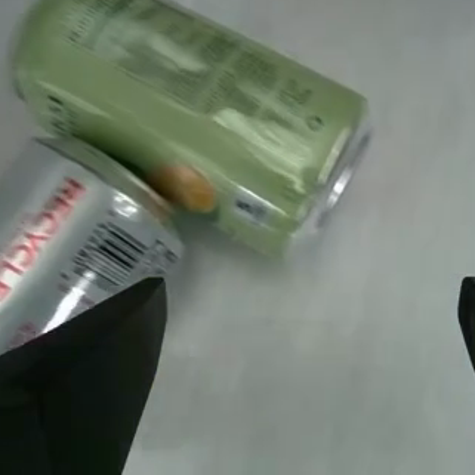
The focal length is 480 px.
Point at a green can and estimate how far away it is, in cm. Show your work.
Pixel: (228, 125)
Edges: (21, 28), (342, 188)
Size in the image = sqrt((342 - 21)^2 + (188 - 28)^2) = 359 px
Physical size: about 11.5 cm
Distance from the camera = focal length * physical size / size in the image = 480 * 11.5 / 359 = 15.4 cm
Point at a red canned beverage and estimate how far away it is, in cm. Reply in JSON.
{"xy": [68, 236], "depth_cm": 13.1}
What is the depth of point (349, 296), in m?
0.194
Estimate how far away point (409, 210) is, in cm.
20.5
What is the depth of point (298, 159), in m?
0.140
